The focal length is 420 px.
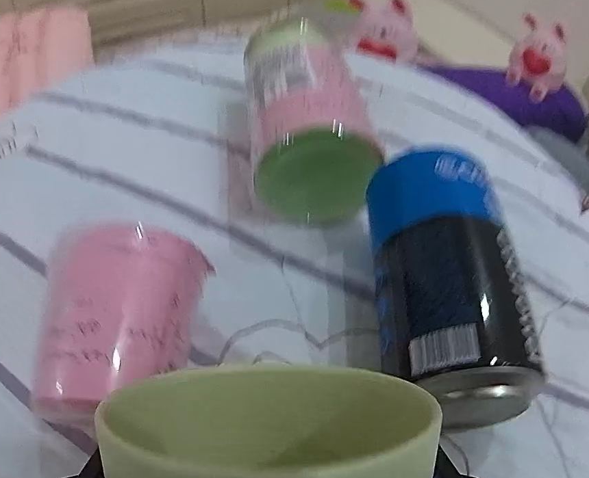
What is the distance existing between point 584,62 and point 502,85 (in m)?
0.516

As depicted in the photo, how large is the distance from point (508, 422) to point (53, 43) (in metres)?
1.238

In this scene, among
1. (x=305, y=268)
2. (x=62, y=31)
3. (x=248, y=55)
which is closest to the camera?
(x=305, y=268)

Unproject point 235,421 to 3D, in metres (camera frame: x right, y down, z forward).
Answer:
(-0.016, 0.050, 0.108)

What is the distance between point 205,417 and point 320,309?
9.9cm

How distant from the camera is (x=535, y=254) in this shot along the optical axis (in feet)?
0.750

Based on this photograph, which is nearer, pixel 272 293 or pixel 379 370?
pixel 379 370

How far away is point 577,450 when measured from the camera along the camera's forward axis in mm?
153

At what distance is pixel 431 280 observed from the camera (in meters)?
0.145

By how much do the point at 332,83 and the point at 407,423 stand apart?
6.81 inches

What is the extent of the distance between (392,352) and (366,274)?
70 millimetres

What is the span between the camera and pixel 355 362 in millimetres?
179

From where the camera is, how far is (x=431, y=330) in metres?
0.134

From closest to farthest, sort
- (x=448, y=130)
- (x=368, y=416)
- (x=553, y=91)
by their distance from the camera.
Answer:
(x=368, y=416) → (x=448, y=130) → (x=553, y=91)

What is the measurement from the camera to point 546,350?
0.188 meters

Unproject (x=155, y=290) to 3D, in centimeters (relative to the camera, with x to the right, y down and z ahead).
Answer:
(-4.6, 1.6, 13.4)

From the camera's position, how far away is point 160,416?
0.097m

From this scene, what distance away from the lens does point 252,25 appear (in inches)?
55.72

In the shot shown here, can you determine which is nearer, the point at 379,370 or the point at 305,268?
the point at 379,370

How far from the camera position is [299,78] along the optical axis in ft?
0.685

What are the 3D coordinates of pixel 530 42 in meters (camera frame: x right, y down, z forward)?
(0.441, -0.396, 0.649)

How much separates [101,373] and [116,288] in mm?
29

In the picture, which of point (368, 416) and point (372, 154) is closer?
point (368, 416)
